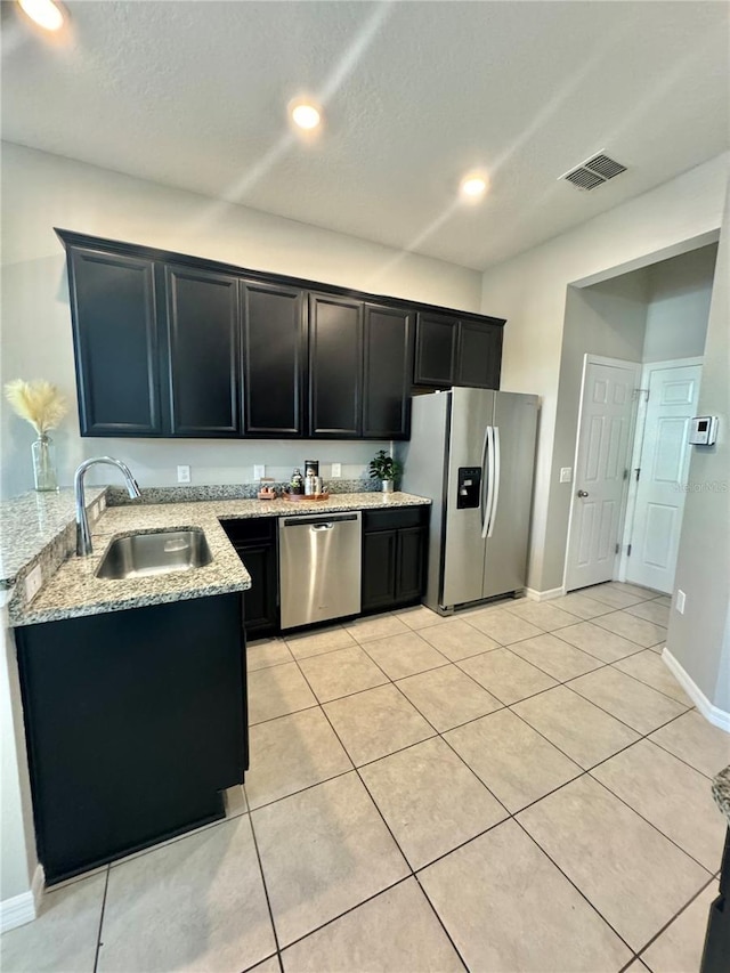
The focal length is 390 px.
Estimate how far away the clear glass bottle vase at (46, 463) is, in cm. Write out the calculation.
Opposite edges: (41, 436), (46, 491)
Physical size ~ 32.3 cm
Size in pixels = sqrt((46 - 41)**2 + (491 - 436)**2) = 55 px
Depth = focal length * physical size / size in pixels = 390 * 32.3 / 55 = 229.0 cm
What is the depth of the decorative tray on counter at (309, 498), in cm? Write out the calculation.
Opposite edges: (283, 497), (329, 497)
Physical size ~ 36.2 cm
Size in pixels = 329 - 283 = 46 px
Depth = focal length * physical size / size in pixels = 390 * 36.2 / 46 = 306.9 cm
